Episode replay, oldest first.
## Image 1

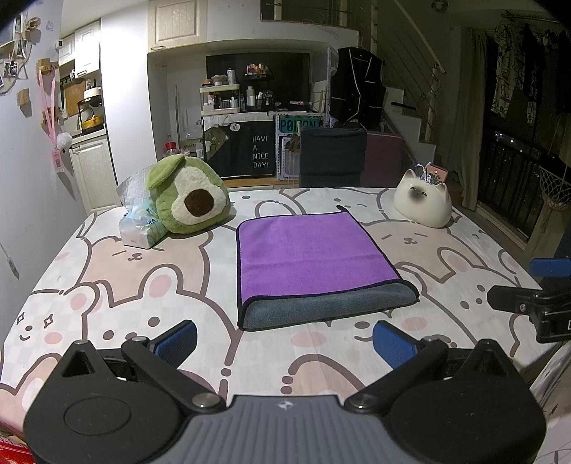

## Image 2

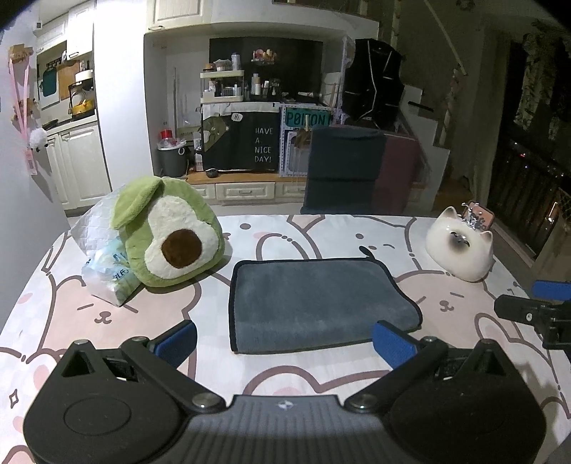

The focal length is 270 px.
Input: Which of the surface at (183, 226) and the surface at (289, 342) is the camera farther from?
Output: the surface at (183, 226)
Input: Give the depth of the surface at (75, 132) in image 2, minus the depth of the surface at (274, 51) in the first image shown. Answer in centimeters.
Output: -38.3 cm
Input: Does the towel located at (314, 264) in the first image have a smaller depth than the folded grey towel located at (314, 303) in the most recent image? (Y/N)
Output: N
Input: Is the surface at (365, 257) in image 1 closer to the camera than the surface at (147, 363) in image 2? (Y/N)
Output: N
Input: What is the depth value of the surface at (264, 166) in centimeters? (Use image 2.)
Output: 202.3 cm
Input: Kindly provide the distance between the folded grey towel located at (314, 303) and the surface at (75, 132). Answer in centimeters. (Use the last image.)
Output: 229.6 cm
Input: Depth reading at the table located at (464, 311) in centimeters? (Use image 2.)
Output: 41.8 cm
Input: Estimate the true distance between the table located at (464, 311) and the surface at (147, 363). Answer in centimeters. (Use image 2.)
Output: 52.2 cm
